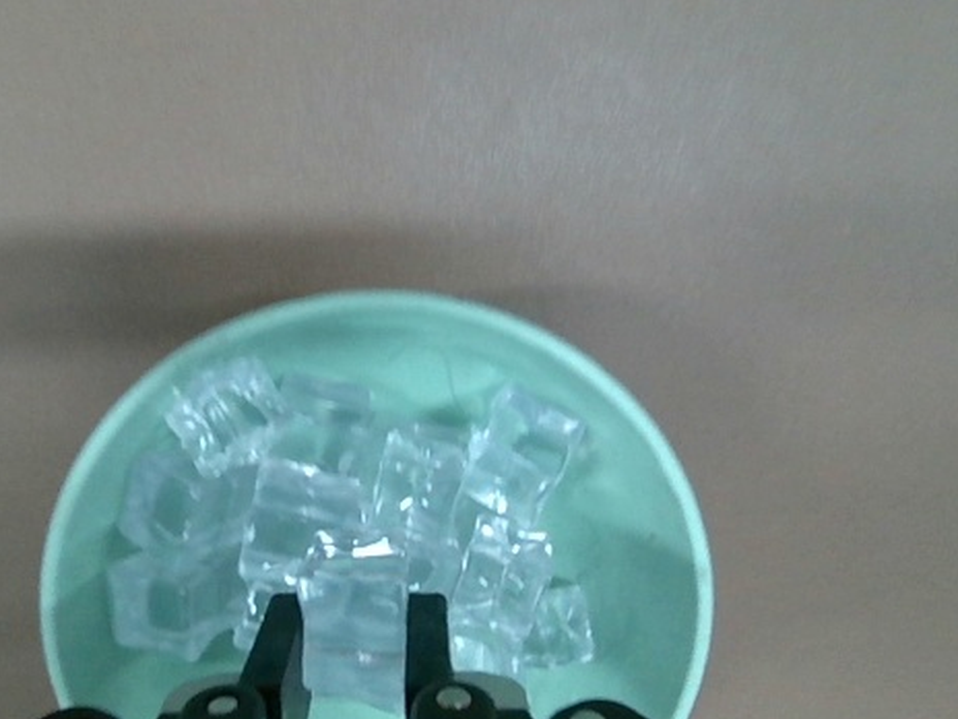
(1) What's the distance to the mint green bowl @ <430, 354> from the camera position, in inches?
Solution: Around 7 inches.
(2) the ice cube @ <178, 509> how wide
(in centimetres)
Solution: Around 3 centimetres.
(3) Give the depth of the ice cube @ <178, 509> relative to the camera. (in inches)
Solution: Around 7 inches.
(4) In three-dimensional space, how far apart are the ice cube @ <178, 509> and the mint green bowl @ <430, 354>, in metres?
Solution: Around 0.07 metres.
